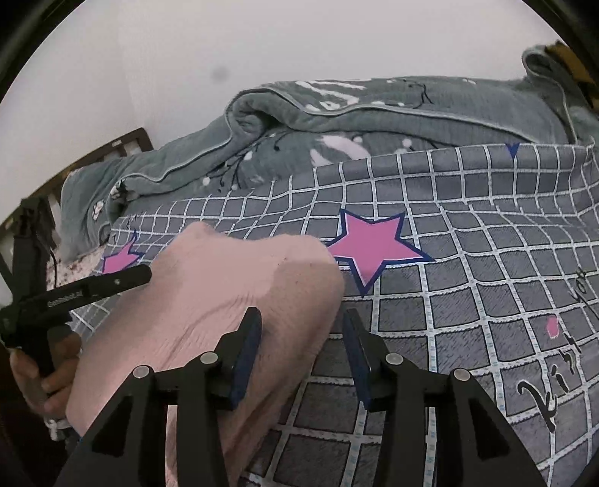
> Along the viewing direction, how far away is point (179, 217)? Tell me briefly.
From the viewpoint of this photo, point (179, 217) is 407 mm away.
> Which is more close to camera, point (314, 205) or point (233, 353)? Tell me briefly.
Comparing point (314, 205) with point (233, 353), the nearer to the camera is point (233, 353).
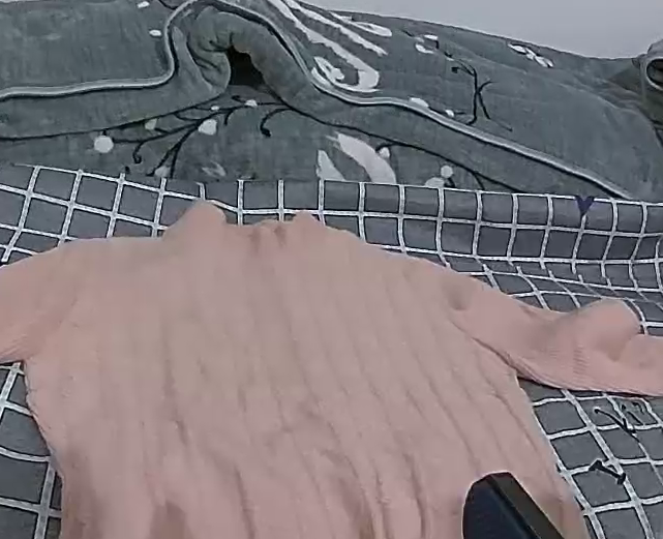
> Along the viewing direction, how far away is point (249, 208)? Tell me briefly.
From the viewpoint of this photo, point (249, 208) is 645 mm away.
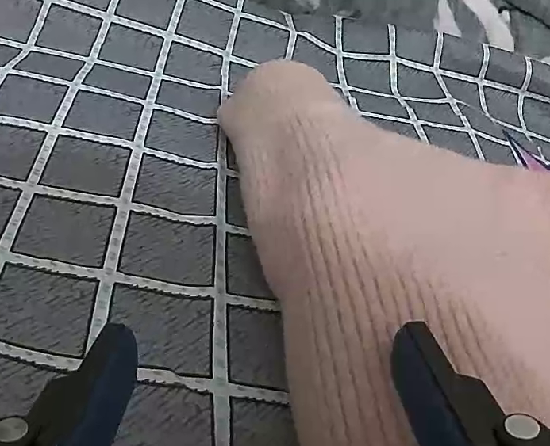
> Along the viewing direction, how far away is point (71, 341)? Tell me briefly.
From the viewpoint of this photo, point (71, 341) is 146 mm away.
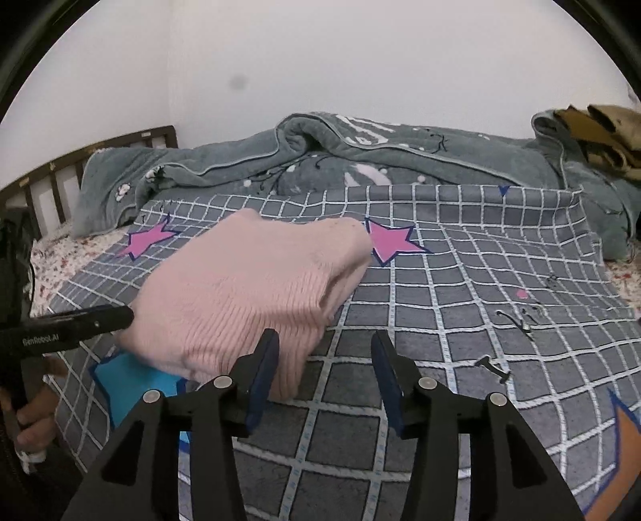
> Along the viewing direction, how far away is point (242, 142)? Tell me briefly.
From the viewpoint of this photo, point (242, 142) is 586 mm away.
